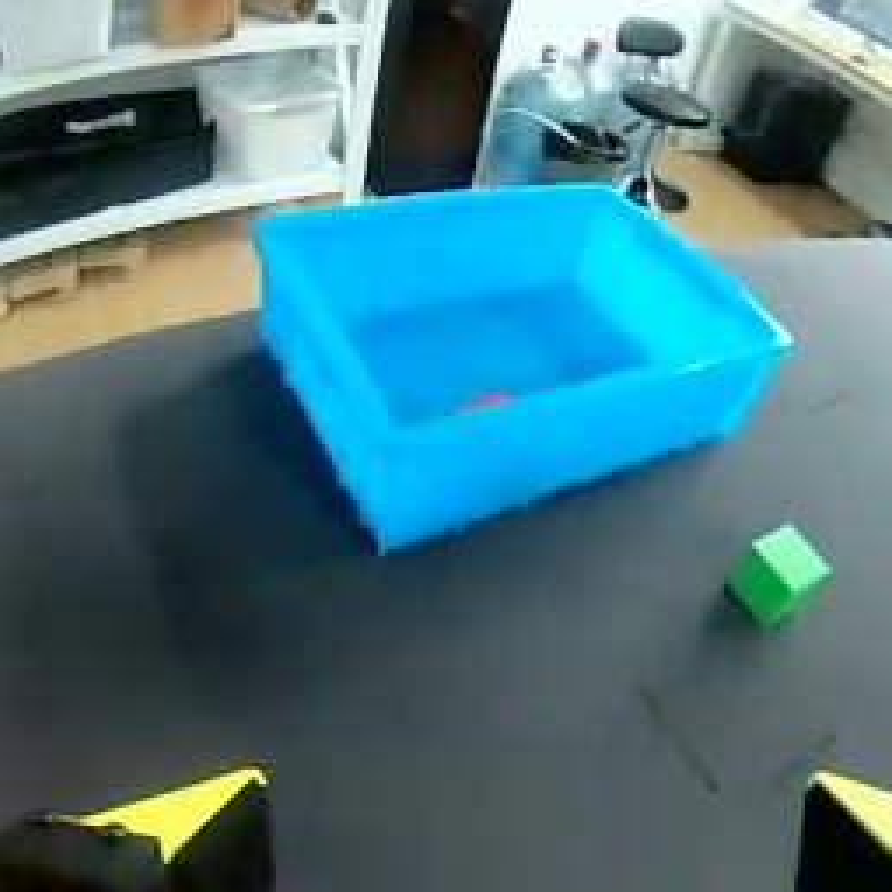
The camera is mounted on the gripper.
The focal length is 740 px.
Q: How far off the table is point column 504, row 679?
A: Its height is 0.000 metres.
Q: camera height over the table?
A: It's 0.249 metres up.
